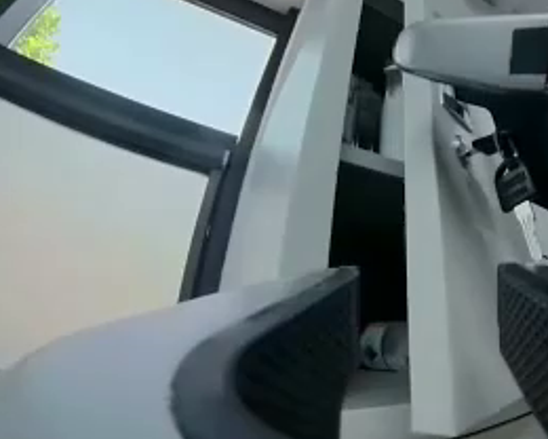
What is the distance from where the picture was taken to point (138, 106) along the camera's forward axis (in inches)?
35.92

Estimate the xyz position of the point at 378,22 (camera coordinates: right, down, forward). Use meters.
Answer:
(0.116, -0.251, 0.346)

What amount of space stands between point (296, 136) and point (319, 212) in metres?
0.073

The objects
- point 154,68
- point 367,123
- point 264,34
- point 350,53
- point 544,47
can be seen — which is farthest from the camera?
point 264,34

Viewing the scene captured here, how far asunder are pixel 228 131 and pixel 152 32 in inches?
18.78

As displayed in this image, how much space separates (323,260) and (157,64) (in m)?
1.092

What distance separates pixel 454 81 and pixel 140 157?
3.260 ft

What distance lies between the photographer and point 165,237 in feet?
3.176

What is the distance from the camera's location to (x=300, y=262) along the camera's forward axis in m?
0.203

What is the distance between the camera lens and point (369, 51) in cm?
39.2

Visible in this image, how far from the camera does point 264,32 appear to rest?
1.192m

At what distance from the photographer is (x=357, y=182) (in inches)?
13.04

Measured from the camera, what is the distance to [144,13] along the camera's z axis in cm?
109.8

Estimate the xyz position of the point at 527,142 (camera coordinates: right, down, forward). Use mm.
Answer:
(134, -35, 132)

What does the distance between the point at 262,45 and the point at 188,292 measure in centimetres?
89.7

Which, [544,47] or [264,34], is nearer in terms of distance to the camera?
[544,47]

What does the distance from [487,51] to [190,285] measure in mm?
860

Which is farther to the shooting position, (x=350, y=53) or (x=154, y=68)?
(x=154, y=68)

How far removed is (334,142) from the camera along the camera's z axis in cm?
23.2

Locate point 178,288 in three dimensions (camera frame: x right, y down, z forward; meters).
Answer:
(-0.255, 0.182, 0.945)

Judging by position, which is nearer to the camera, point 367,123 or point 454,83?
point 454,83

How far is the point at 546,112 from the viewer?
11.5cm

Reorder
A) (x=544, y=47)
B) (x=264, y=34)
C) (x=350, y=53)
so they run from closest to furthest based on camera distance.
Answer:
(x=544, y=47) < (x=350, y=53) < (x=264, y=34)
